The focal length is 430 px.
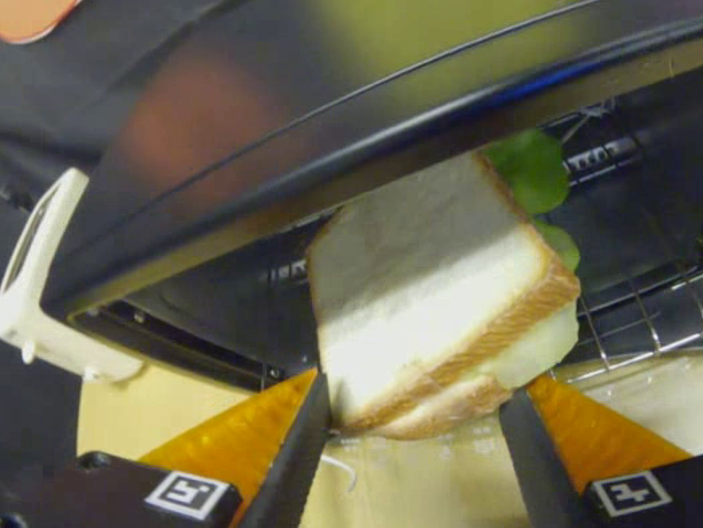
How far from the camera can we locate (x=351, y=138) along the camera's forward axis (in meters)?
0.081

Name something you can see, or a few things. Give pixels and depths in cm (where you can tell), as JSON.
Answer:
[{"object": "wire rack", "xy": [660, 316]}, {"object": "black toaster oven", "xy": [407, 30], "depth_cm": 9.7}]

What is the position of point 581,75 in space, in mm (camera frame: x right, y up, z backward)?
(41, 38, -62)

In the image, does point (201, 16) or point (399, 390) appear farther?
point (201, 16)

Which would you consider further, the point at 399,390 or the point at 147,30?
the point at 147,30

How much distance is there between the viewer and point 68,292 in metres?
0.123

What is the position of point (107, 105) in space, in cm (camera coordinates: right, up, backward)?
(-38.6, 25.4, -53.8)

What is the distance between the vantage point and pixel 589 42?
6.2 centimetres

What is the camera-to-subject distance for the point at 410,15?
0.334ft

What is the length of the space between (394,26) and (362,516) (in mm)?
280

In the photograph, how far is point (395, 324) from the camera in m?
0.135

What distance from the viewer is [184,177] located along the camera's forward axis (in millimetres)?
114

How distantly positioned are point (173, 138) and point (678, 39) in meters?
0.154

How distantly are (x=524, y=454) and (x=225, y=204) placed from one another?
0.360ft

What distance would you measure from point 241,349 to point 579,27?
0.217m

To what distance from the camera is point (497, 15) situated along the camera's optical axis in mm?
81

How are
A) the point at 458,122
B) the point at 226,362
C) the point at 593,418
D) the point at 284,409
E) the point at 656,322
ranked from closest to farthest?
1. the point at 458,122
2. the point at 593,418
3. the point at 284,409
4. the point at 656,322
5. the point at 226,362

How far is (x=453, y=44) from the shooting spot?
8.3cm
